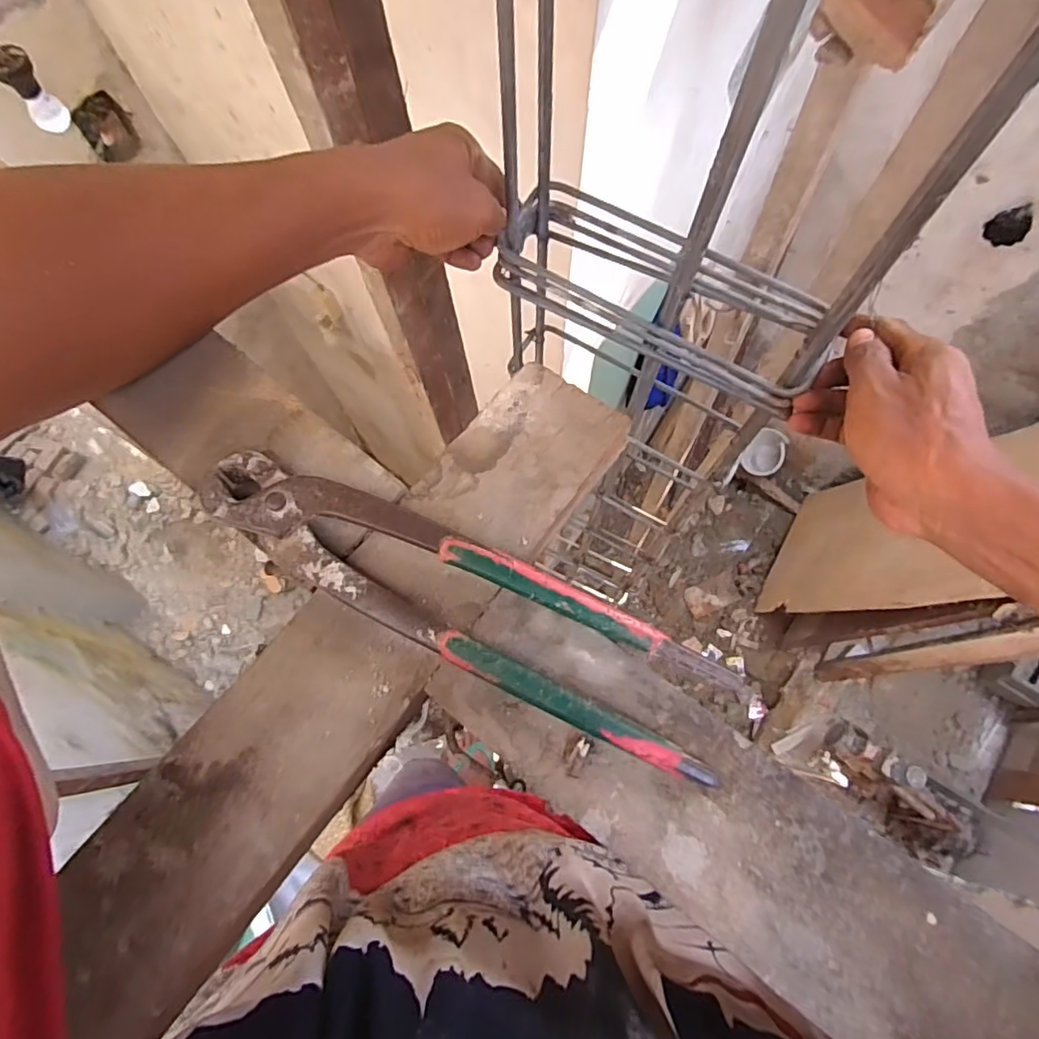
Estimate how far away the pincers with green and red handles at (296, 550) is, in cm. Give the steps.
Edges: (258, 452), (744, 692)
True span ≈ 20.5 cm
Apparent span = √((744 − 258)² + (692 − 452)²) = 542 px
Focal length ≈ 570 px
Distance from the camera = focal length × true span ÷ apparent span = 570 × 20.5 ÷ 542 = 21.6 cm
